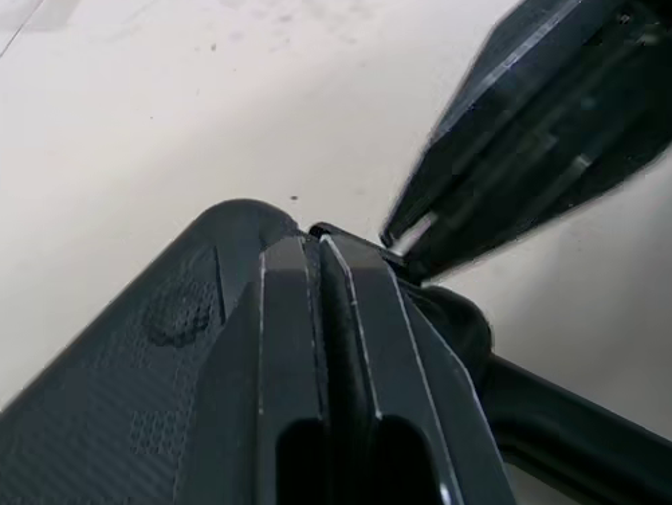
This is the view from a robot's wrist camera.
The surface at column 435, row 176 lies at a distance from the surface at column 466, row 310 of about 29 millimeters.
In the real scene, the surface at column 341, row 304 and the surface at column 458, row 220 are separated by 31 millimeters, point to point.
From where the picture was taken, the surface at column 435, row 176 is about 91 millimeters away.
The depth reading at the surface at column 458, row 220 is 92 millimeters.
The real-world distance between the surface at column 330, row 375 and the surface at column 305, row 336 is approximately 6 millimeters.
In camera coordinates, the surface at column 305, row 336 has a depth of 64 millimeters.
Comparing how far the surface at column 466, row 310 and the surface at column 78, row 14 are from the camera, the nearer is the surface at column 466, row 310.
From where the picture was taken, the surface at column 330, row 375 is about 66 millimeters away.
